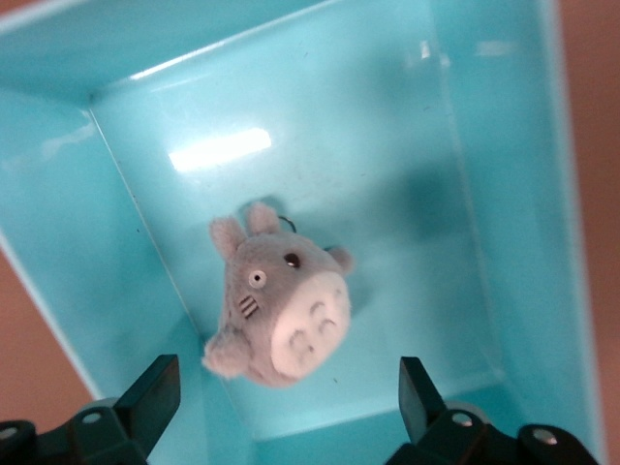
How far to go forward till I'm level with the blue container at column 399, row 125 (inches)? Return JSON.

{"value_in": 3.4}

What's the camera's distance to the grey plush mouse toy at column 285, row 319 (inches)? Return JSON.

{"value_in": 8.0}

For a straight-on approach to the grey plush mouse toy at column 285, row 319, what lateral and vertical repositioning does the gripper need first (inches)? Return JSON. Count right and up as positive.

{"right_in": -0.2, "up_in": 0.6}

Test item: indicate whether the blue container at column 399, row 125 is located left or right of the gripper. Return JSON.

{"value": "right"}

